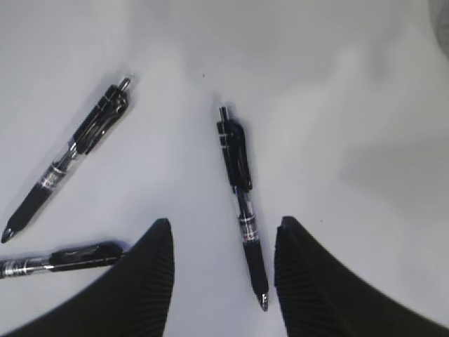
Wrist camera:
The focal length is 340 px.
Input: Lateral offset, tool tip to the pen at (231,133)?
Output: Right: 0.8 cm
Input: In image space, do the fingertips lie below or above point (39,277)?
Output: Above
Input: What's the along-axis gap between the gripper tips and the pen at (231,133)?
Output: Approximately 9.8 cm
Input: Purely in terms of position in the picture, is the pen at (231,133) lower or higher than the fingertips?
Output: Higher
